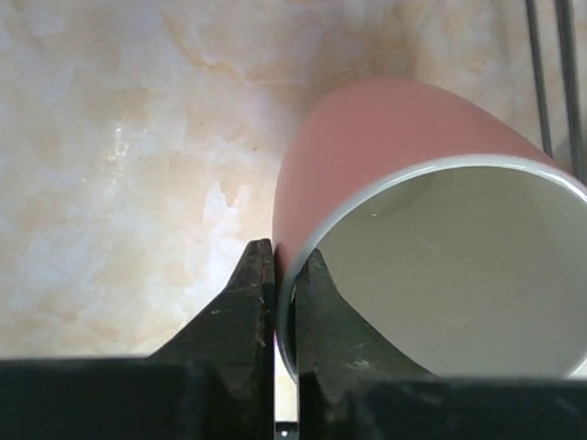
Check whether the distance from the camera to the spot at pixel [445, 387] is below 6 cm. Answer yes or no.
yes
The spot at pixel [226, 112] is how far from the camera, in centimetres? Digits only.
22.0
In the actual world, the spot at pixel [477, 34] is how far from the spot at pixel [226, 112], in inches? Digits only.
4.4
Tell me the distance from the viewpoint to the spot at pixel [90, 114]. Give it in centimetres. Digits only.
20.6
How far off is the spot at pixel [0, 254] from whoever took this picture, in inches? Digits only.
8.9
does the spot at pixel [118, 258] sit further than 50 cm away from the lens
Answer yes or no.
no
